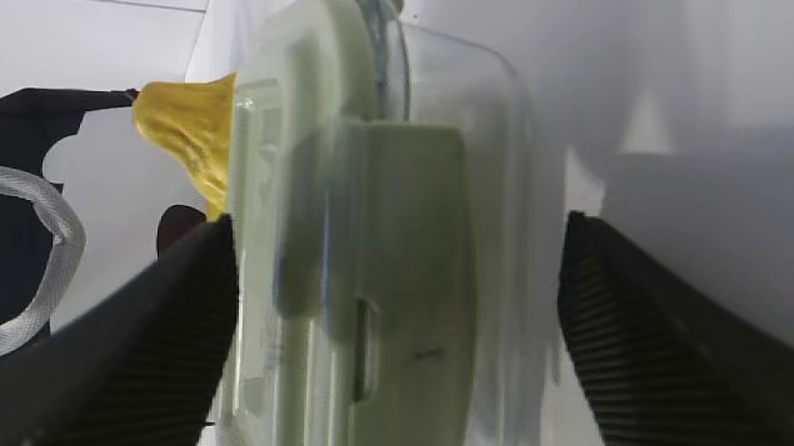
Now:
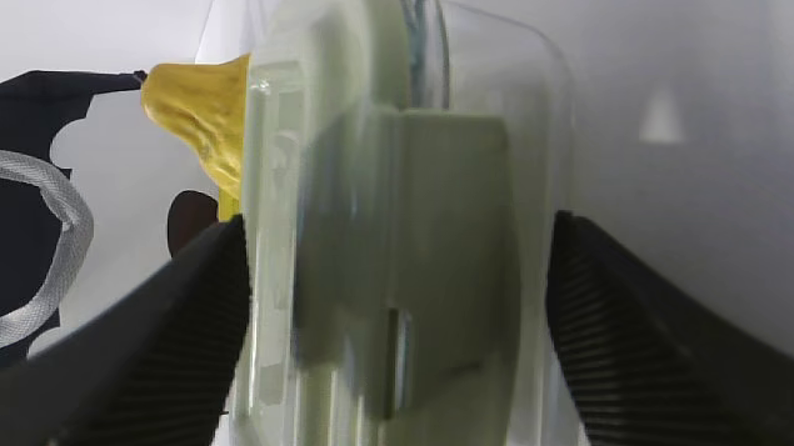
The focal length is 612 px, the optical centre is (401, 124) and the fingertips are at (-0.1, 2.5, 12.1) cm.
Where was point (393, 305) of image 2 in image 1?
[360, 296]
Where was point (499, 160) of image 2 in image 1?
[456, 165]
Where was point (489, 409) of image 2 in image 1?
[450, 393]
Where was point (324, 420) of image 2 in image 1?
[302, 400]
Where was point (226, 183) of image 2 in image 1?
[214, 196]
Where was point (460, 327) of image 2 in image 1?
[423, 314]
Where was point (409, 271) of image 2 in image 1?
[377, 263]
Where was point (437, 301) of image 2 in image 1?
[402, 290]
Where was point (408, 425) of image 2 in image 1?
[375, 405]
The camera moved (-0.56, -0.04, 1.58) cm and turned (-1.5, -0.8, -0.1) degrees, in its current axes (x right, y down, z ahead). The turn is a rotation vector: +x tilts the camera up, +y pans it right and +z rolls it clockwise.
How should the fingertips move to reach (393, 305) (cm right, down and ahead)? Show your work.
Match in image 1: (360, 296)
Lens distortion: small
Without the rotation = (360, 296) rotated by (1.5, 0.8, 0.1) degrees = (369, 279)
Disparity in y = 279 - 305 = -26 px
Pixels from centre = 279 - 124 = 155 px
Depth = (focal length * move down - pixels from centre * move ahead) / disparity = (612 * (-0.04) - 155 * 1.58) / (-26) = (-24.48 - 244.9) / (-26) = -269.38 / (-26) = 10.4 cm
Right of the camera = (x - centre x) * depth / focal length = (393 - 401) * 10.4 / 612 = -0.1 cm
Down from the camera = (y - centre y) * depth / focal length = (305 - 124) * 10.4 / 612 = 3.1 cm
Offset = (right, down, depth) - fingertips = (-0.1, 3.1, 10.4) - (-0.1, 2.5, 12.1) = (0.0, 0.6, -1.7) cm
Would the fingertips close on that exact spot? yes
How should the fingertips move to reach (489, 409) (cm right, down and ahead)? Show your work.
Match in image 1: (450, 393)
Lens distortion: small
Without the rotation = (450, 393) rotated by (1.5, 0.8, 0.1) degrees = (458, 374)
Disparity in y = 374 - 409 = -35 px
Pixels from centre = 374 - 124 = 250 px
Depth = (focal length * move down - pixels from centre * move ahead) / disparity = (612 * (-0.04) - 250 * 1.58) / (-35) = (-24.48 - 395) / (-35) = -419.48 / (-35) = 12.0 cm
Right of the camera = (x - centre x) * depth / focal length = (489 - 401) * 12.0 / 612 = 1.7 cm
Down from the camera = (y - centre y) * depth / focal length = (409 - 124) * 12.0 / 612 = 5.6 cm
Offset = (right, down, depth) - fingertips = (1.7, 5.6, 12.0) - (-0.1, 2.5, 12.1) = (1.8, 3.1, -0.1) cm
Would the fingertips close on that exact spot? no
